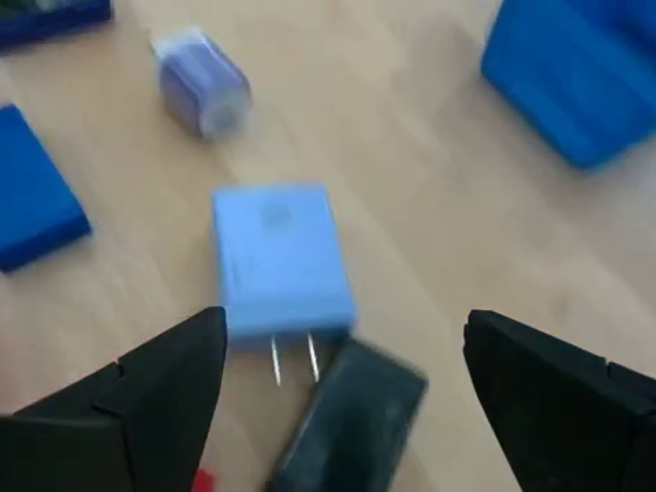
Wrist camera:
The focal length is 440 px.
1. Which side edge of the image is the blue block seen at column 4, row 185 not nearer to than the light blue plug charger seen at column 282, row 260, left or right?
Right
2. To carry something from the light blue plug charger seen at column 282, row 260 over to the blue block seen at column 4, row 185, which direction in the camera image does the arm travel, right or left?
Left
